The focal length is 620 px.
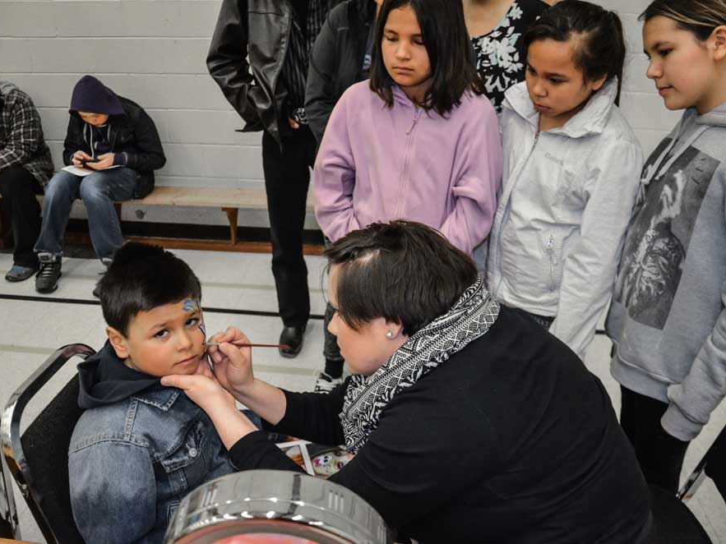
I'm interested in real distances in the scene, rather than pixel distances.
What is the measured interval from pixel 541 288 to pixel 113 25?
9.85ft

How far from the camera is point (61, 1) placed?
350 centimetres

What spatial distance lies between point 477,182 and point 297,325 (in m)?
1.28

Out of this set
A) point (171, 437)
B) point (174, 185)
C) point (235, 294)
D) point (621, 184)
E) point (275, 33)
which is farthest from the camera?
point (174, 185)

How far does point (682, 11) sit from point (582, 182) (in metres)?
0.43

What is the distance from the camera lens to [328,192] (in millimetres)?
1861

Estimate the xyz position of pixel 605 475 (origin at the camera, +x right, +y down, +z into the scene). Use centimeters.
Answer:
(40, 34, 102)

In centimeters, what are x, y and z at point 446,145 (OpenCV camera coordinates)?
(23, -35, 170)

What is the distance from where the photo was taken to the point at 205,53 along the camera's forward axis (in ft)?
11.5

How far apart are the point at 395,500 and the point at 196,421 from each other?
20.4 inches

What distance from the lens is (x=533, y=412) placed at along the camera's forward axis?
38.3 inches

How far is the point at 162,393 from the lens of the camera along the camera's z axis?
1251mm

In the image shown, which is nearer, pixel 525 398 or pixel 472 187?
pixel 525 398

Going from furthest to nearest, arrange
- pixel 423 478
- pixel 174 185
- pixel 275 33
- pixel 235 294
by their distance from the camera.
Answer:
1. pixel 174 185
2. pixel 235 294
3. pixel 275 33
4. pixel 423 478

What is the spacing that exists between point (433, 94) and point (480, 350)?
89 centimetres

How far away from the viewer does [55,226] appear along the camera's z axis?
3317 millimetres

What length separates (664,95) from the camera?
1363 mm

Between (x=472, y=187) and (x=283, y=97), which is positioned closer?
(x=472, y=187)

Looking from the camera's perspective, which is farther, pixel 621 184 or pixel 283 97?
pixel 283 97

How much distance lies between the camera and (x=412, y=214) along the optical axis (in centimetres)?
177

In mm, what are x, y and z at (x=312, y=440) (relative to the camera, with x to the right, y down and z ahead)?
(-113, 381, 1402)

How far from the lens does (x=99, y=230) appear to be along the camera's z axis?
11.1ft

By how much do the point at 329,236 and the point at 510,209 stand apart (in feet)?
1.80
